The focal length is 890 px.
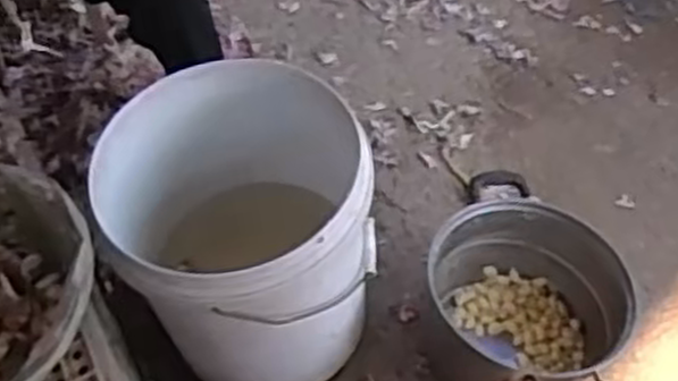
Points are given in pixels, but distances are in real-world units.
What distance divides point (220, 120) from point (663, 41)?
1.37 meters

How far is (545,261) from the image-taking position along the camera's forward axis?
1.48 metres

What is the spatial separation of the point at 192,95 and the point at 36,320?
0.34m

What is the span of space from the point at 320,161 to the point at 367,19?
84.6 centimetres

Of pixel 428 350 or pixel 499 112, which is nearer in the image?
pixel 428 350

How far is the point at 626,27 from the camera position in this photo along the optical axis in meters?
2.20

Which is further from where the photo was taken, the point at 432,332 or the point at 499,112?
the point at 499,112

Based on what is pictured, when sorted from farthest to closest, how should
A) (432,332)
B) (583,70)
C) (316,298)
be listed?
(583,70), (432,332), (316,298)

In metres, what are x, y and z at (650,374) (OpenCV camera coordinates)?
(0.503, 0.298, 1.433)

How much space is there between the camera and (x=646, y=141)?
1888mm

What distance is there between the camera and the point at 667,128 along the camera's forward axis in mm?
1935

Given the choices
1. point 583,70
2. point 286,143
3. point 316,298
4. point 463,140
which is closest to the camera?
point 316,298

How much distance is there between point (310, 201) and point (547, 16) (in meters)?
1.04

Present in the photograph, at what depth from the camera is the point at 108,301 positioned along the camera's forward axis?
1431 millimetres

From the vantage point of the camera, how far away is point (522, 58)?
6.634 feet

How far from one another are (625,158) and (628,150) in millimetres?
33

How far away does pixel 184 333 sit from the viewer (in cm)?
128.7

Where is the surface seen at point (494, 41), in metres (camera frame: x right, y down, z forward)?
(0.365, -0.350, 2.056)

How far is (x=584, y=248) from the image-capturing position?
53.36 inches

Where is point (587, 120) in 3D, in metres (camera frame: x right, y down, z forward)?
(0.538, -0.151, 1.894)

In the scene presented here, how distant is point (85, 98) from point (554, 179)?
901 mm

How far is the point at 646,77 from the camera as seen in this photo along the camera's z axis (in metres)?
2.08

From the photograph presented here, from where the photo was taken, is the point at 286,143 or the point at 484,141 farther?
the point at 484,141
